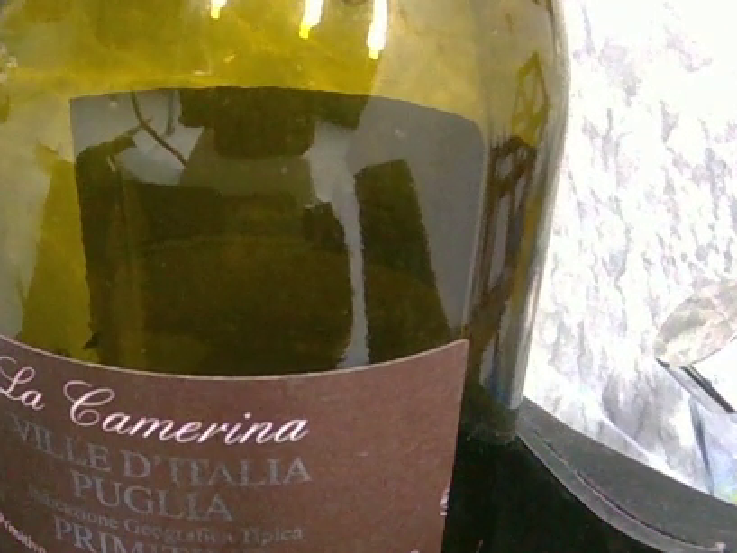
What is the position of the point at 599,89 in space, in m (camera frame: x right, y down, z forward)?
(0.088, -0.073, 0.317)

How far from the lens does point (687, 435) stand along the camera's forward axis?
0.315 metres

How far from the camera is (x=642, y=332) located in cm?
31.3

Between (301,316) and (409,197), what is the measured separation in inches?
0.59

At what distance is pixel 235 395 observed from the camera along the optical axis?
0.224 ft

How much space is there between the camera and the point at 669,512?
0.269ft

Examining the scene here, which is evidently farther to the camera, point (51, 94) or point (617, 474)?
point (617, 474)

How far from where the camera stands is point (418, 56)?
2.85 inches

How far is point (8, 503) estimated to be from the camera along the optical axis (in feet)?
0.266

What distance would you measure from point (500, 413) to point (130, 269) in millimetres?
52

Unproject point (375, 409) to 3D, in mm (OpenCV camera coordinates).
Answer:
(0, 13, 74)

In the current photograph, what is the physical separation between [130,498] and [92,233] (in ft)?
0.084

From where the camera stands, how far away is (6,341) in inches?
2.81

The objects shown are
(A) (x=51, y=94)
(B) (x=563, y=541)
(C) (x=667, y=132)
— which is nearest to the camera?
(A) (x=51, y=94)

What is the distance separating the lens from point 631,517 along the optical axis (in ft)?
0.261

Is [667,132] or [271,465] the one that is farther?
[667,132]

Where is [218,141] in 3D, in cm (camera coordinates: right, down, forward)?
(-1.3, -1.2, 6.6)

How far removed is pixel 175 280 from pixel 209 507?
0.073ft

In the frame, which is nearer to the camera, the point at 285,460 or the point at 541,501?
the point at 285,460

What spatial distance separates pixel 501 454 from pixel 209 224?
56 millimetres

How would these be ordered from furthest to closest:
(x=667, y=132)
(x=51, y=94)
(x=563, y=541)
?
(x=667, y=132)
(x=563, y=541)
(x=51, y=94)

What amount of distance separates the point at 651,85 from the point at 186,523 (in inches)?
11.79

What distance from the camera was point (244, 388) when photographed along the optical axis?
0.068 m
